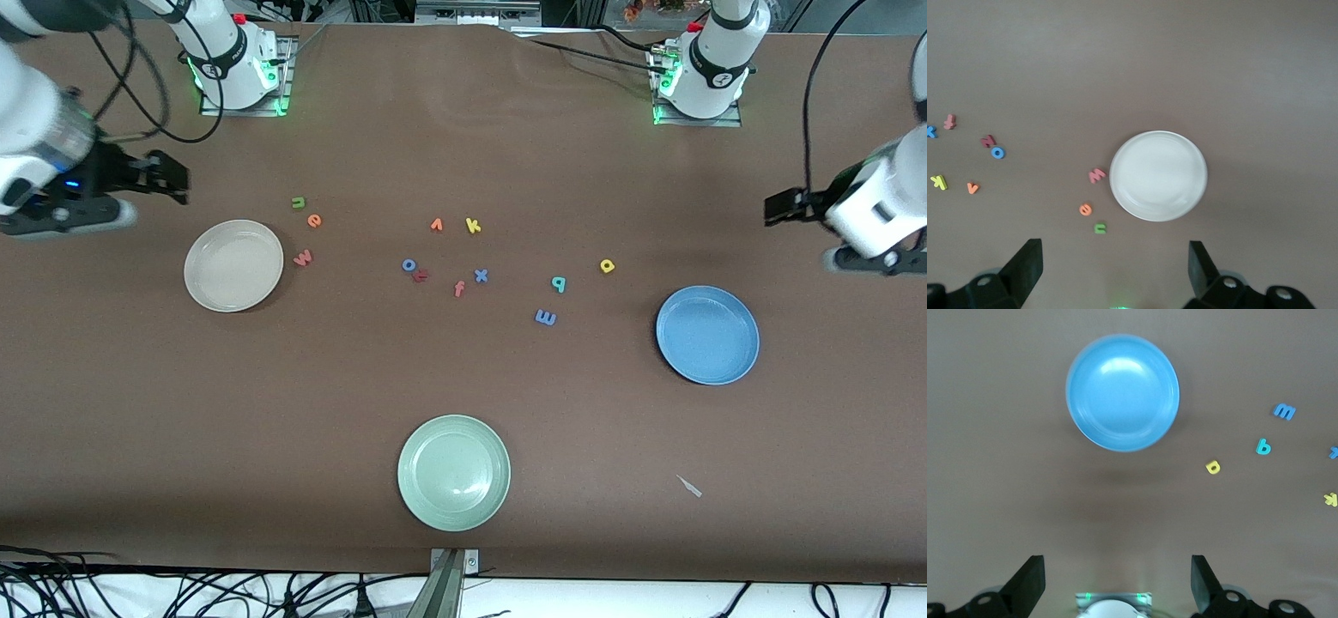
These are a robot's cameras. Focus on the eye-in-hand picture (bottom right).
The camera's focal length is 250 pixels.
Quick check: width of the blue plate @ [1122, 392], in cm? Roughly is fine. The width of the blue plate @ [1122, 392] is 20cm.
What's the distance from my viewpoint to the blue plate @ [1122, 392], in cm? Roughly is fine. Looking through the camera, the blue plate @ [1122, 392] is about 45cm away.
